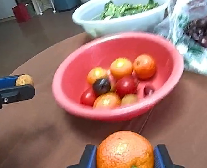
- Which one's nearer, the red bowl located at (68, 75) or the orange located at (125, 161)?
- I'd say the orange.
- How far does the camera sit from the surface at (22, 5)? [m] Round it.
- It's 2.79 metres away.
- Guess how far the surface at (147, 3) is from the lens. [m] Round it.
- It's roughly 0.48 metres from the lens.
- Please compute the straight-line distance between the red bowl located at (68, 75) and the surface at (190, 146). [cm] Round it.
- Roughly 21 centimetres.
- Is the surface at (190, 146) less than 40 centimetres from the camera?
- yes
